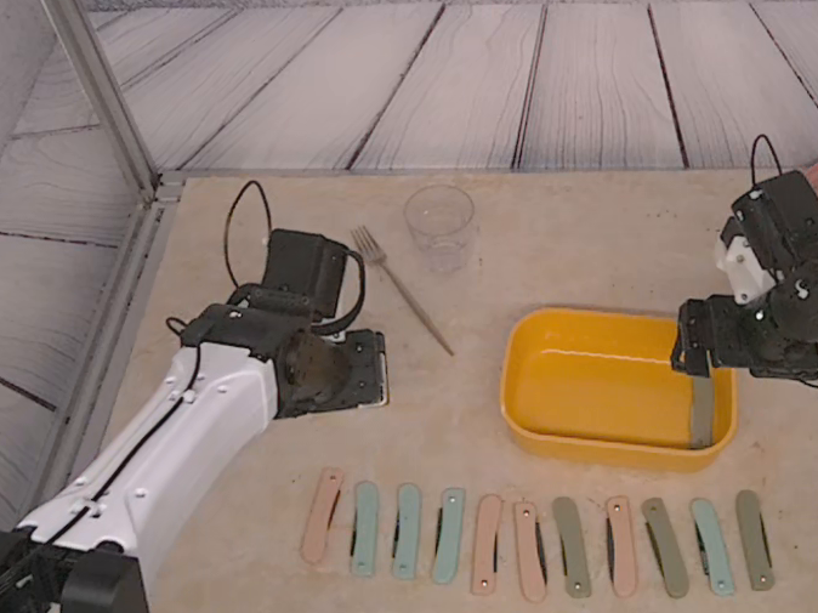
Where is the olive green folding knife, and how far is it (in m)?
(566, 527), 0.919 m
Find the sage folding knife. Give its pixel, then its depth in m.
(748, 509), 0.930 m
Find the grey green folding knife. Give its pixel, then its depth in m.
(658, 526), 0.918 m
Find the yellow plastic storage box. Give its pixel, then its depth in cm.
(588, 389), 102.4 cm
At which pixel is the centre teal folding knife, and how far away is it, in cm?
(714, 551), 89.2 cm
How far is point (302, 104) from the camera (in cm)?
118.7
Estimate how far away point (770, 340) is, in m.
0.753
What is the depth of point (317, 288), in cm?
71.2
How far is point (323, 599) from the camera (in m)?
0.876
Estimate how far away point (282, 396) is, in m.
0.624
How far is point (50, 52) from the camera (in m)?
1.058
